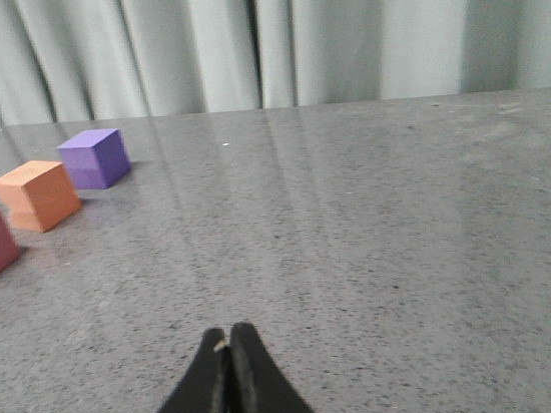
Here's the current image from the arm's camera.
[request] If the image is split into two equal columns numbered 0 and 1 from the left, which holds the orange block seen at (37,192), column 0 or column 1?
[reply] column 0
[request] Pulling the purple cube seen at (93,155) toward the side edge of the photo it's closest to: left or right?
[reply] left
